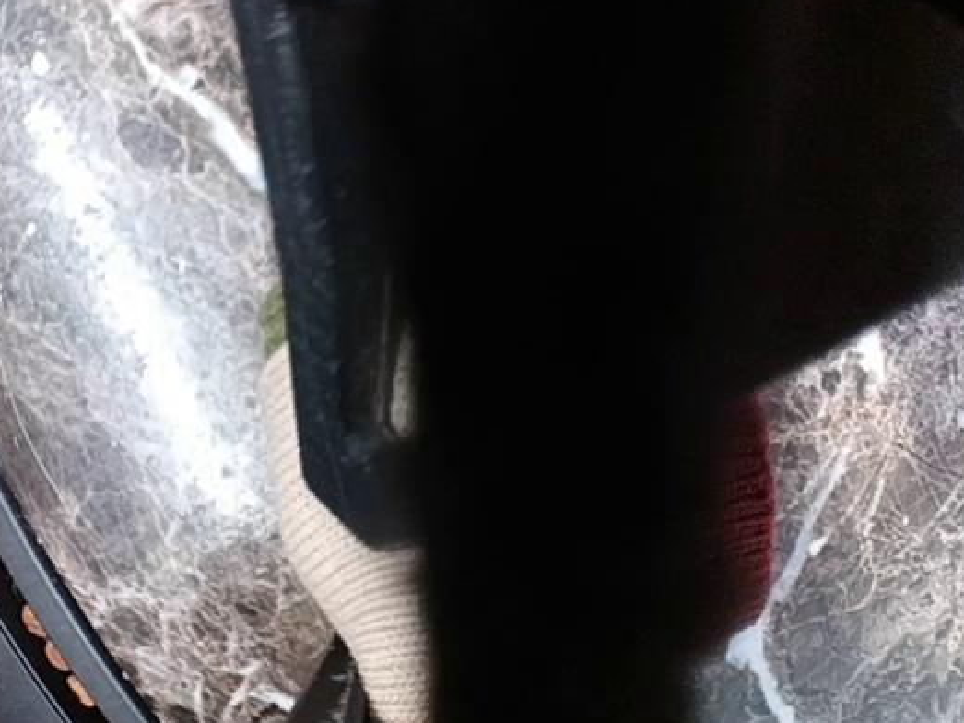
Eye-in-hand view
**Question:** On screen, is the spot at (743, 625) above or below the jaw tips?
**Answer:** below

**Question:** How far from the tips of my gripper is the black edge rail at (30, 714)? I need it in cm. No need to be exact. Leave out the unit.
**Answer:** 10

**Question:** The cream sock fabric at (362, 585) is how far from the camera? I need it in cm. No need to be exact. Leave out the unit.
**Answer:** 7

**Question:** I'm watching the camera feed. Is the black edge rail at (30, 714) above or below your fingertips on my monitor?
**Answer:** below

